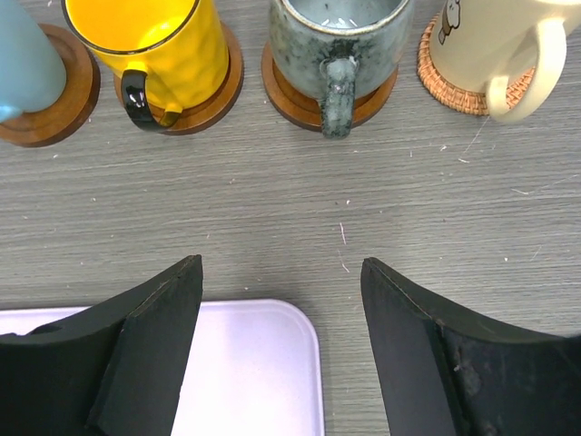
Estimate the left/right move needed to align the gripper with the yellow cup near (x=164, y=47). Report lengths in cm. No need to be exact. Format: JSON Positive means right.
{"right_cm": -7}
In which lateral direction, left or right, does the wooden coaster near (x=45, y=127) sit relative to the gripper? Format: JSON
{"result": "left"}
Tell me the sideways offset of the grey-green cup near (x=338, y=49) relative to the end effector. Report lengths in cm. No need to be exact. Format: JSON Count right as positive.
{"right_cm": 3}
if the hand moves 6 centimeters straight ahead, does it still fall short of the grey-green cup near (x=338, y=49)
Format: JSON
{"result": true}
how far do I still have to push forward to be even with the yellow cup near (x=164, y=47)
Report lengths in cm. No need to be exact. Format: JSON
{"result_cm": 13}
